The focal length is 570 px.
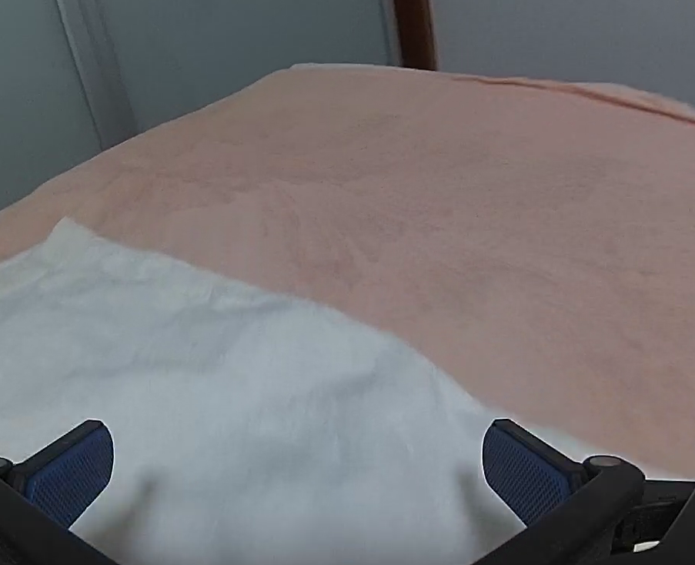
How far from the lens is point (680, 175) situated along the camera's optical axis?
0.294 meters

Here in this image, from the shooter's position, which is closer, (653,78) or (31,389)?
(31,389)

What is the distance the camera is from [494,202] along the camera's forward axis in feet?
0.980

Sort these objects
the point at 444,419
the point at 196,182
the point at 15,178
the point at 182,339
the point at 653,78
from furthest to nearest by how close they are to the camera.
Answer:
the point at 653,78 → the point at 15,178 → the point at 196,182 → the point at 182,339 → the point at 444,419

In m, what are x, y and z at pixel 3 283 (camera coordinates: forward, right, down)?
(0.308, -0.213, 0.000)

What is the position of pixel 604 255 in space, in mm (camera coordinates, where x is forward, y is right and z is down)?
(250, 121, -13)

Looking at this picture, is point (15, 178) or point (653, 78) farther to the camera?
point (653, 78)

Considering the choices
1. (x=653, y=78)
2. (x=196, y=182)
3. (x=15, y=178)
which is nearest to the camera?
(x=196, y=182)

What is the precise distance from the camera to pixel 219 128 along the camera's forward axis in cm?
45.8

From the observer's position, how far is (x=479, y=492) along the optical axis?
16.9 centimetres

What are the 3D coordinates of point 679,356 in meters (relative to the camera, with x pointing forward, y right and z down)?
(0.196, 0.131, 0.028)

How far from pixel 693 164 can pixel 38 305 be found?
1.298ft

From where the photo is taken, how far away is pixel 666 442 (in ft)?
0.554

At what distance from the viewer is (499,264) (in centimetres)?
25.8

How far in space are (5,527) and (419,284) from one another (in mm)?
212

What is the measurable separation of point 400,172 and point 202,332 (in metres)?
0.160

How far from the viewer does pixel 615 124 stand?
1.169 ft

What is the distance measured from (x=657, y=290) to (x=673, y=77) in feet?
3.485

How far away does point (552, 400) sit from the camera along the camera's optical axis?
194mm

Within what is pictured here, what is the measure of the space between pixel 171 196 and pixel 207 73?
0.737 m

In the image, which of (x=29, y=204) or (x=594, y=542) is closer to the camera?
(x=594, y=542)

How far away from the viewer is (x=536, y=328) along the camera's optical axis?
223 mm

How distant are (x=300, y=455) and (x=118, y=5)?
90.4 cm
